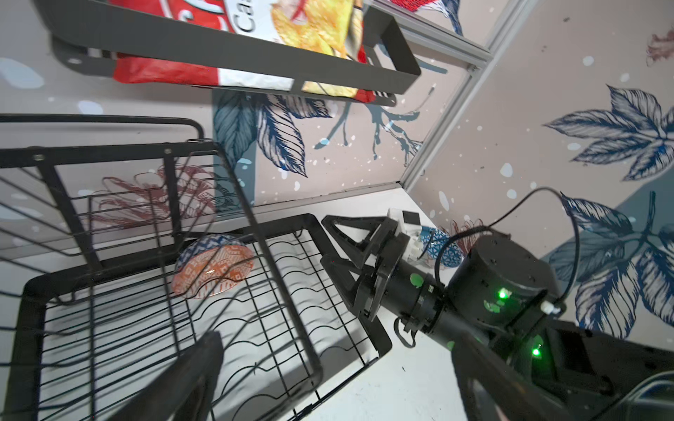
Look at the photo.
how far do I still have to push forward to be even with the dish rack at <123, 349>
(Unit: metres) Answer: about 0.140 metres
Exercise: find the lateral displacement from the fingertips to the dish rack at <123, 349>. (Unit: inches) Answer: left 10.9 inches
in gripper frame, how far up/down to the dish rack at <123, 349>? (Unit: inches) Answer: down 8.3 inches
